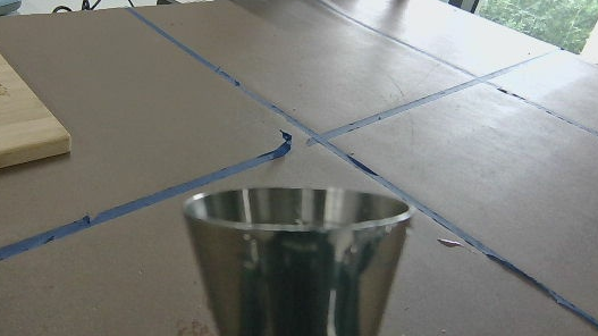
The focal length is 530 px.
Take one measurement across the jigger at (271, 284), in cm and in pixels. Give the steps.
True size ≈ 7.2 cm
Edge pixels: (204, 284), (390, 284)
Size in pixels = 390 - 204 = 186 px
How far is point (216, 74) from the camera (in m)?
0.656
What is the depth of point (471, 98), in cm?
75.5
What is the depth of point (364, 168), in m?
0.529
